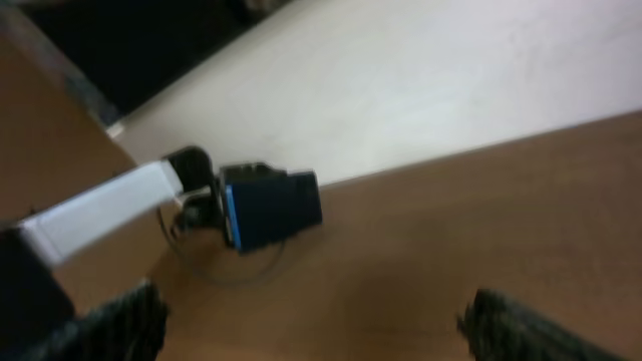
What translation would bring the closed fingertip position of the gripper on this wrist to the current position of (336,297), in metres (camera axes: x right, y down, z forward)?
(0.031, 0.162, 0.447)

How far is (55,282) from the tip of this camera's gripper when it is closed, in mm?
357

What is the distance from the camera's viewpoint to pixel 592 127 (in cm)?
53.8

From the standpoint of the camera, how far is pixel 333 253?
0.639 m

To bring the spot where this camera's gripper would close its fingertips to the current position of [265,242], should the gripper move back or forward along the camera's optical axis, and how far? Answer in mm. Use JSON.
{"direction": "forward", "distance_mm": 325}

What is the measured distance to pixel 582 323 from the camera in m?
0.329

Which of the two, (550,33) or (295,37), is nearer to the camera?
(550,33)

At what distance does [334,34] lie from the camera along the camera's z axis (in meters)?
0.601

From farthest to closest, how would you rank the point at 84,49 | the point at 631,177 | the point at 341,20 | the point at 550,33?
the point at 84,49 → the point at 341,20 → the point at 550,33 → the point at 631,177

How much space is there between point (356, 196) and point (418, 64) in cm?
31.8

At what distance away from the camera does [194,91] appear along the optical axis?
800 mm

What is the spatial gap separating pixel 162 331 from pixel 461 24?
588 millimetres

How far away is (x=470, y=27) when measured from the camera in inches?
20.49

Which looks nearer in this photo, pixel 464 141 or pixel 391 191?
pixel 464 141

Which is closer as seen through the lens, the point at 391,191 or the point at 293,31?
the point at 293,31

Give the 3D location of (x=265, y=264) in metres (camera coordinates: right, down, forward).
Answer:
(-0.120, 0.193, 0.742)

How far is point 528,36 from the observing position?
50.3cm

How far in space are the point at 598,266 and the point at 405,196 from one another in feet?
1.104

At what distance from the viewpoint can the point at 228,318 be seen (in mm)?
651

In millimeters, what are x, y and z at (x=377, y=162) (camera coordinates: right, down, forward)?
(134, -37, 734)

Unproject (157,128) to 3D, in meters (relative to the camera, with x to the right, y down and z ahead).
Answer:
(-0.460, -0.146, 0.933)

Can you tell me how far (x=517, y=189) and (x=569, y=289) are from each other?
7.74 inches

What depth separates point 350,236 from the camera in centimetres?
65.7

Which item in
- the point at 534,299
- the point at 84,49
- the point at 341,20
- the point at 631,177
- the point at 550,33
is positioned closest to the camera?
the point at 534,299

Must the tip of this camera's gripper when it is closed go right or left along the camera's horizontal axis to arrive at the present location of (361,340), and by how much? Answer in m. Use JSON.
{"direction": "right", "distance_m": 0.061}

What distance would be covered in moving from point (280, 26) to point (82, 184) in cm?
75.7

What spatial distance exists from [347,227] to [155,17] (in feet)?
2.448
